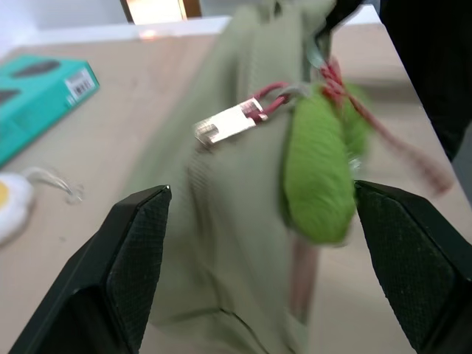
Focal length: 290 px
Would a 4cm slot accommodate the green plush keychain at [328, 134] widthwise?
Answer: Yes.
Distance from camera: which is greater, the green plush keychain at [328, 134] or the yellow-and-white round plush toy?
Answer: The yellow-and-white round plush toy.
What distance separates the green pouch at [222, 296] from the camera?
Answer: Approximately 12.6cm.
